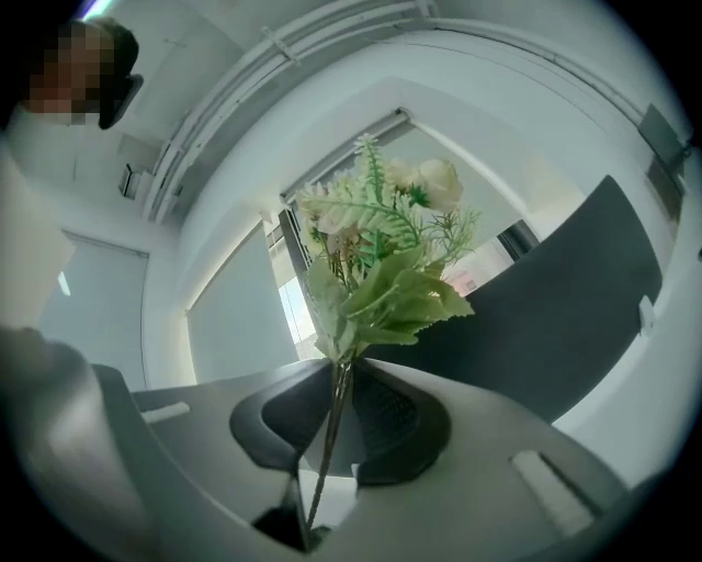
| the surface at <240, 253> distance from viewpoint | 76.9 centimeters |
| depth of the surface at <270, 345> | 56.9 centimeters |
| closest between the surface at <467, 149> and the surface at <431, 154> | The surface at <467, 149> |
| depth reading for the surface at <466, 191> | 41.3 centimeters |
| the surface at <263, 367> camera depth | 56.7 centimeters |
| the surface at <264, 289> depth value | 63.3 centimeters |
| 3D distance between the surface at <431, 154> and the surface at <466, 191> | 20.1 centimeters |
